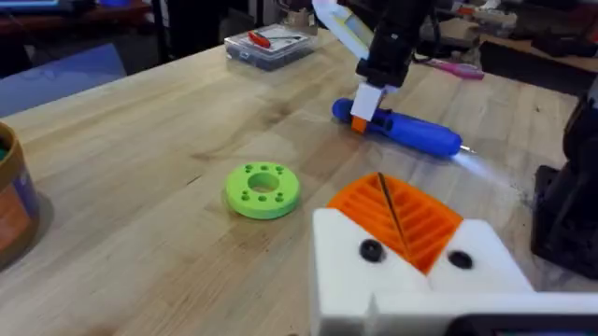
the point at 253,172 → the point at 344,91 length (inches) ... 13.4
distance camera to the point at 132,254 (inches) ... 13.1
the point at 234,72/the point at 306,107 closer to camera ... point at 306,107
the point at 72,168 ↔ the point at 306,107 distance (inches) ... 14.6
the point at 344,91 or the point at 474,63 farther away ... point at 474,63
